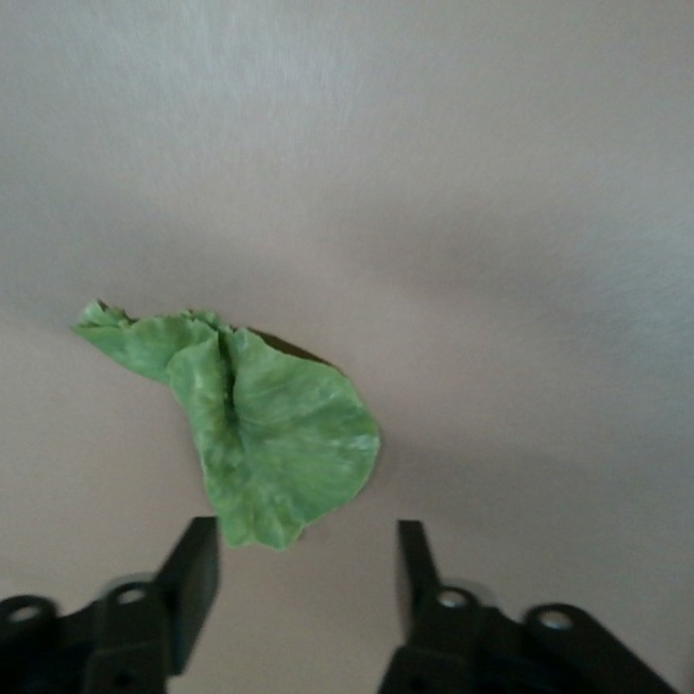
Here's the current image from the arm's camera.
Which way is the lettuce @ x=263, y=433 from the gripper, left or right?
Left.
if the hand moves 2 in straight ahead, does it still fall short of the lettuce @ x=263, y=433
Yes.
